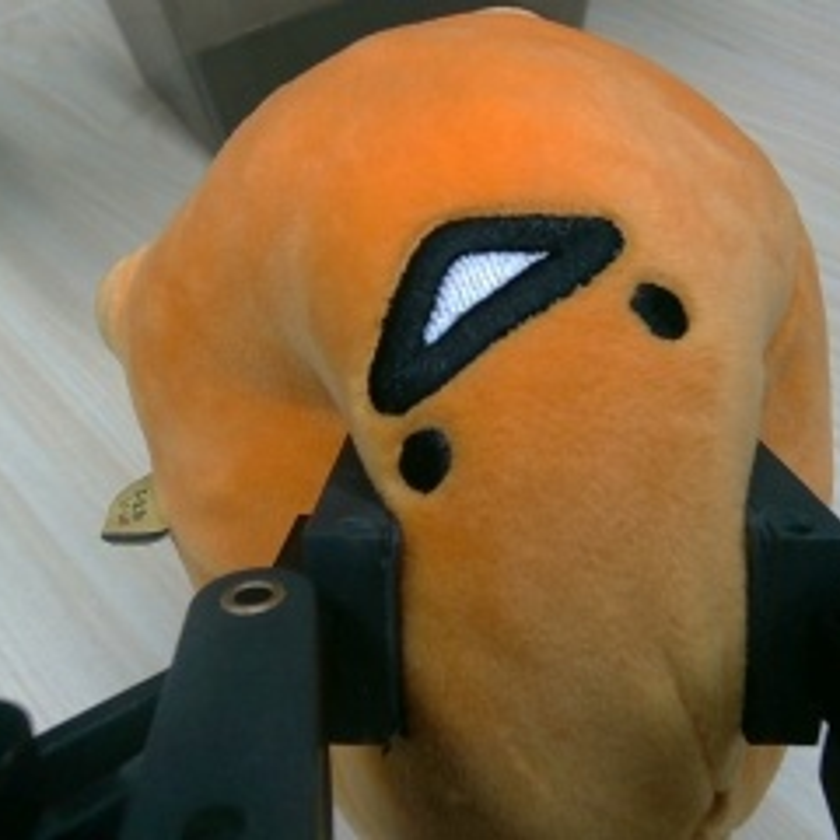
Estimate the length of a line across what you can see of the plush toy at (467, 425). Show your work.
Actual size ≈ 9.2 cm
Edges: (145, 425), (827, 425)
Size in the image = 827 - 145 = 682 px
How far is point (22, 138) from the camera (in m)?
0.347
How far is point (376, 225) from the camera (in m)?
0.073
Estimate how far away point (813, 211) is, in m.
0.310
